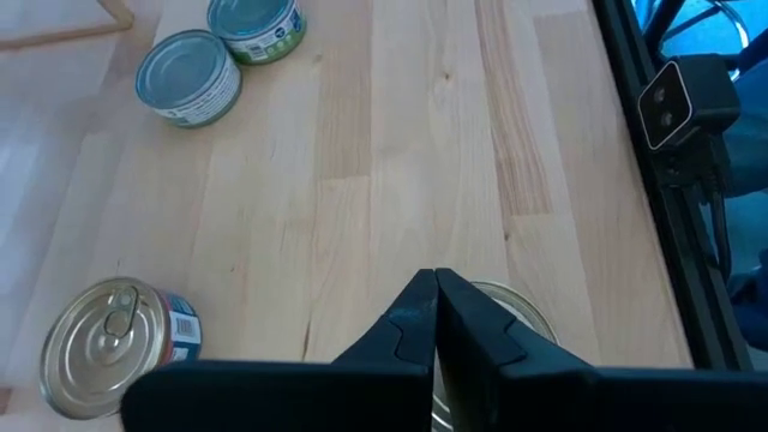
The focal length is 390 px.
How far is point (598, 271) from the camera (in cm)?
24.6
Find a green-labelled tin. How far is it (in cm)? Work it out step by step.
Location: (259, 25)
Opposite edges: (213, 32), (305, 32)
Apparent size = 305 - 213 = 92 px
Real size ≈ 8.1 cm
Depth = focal length · real size / apparent size = 390 · 8.1 / 92 = 34.3 cm
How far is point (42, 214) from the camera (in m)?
0.340
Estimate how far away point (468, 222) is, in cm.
27.2
